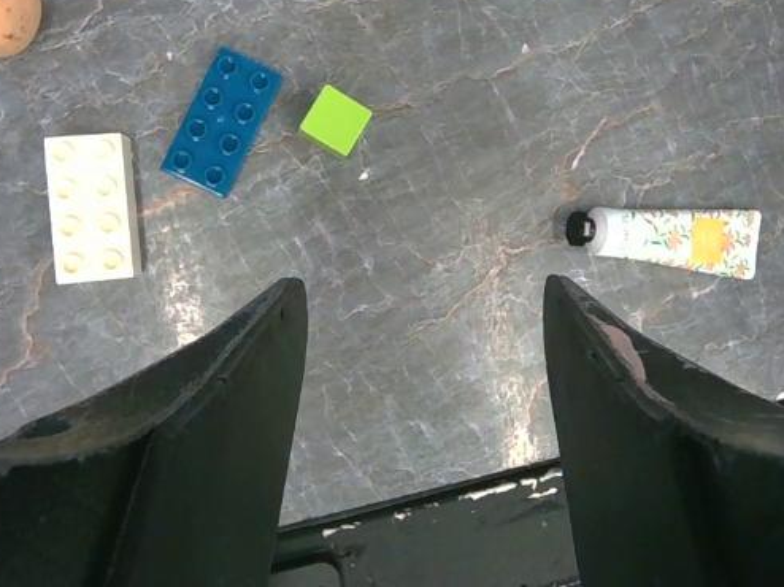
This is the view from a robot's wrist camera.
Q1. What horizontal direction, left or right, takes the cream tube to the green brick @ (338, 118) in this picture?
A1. Left

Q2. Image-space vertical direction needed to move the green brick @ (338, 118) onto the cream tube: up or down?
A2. Down

